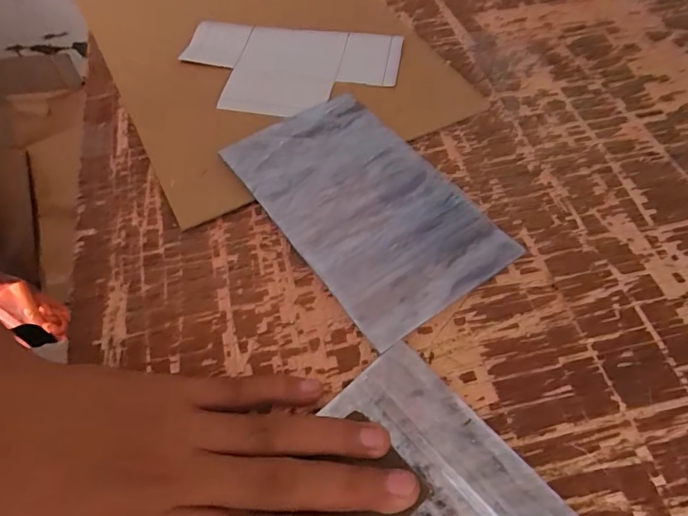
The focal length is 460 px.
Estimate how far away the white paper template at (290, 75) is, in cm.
36.0
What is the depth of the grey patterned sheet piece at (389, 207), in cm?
28.7
